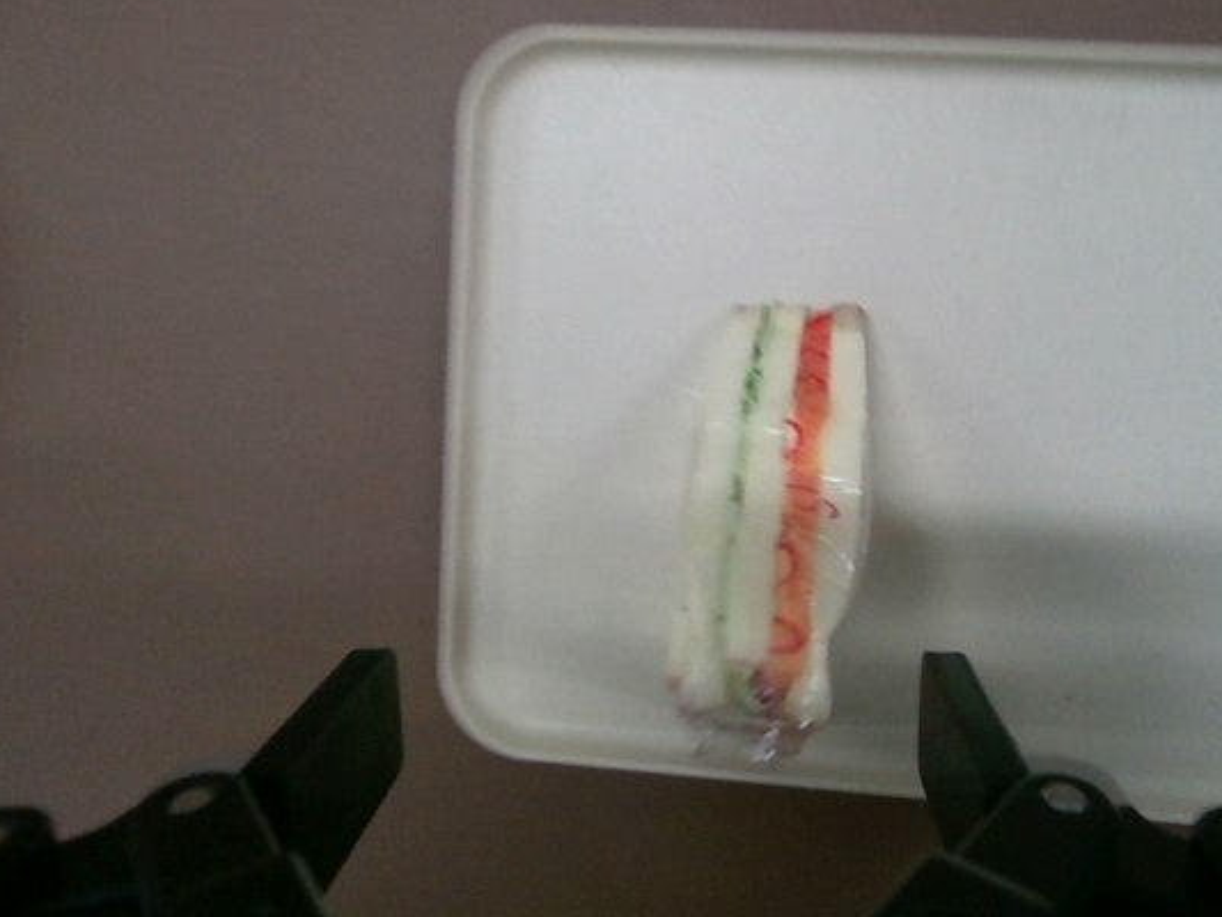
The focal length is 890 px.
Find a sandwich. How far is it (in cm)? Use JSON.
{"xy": [773, 530], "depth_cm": 24.8}
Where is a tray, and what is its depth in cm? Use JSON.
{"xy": [1138, 276], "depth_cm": 30.6}
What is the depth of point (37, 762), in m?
0.356
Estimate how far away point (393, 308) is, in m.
0.332
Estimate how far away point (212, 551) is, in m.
0.344
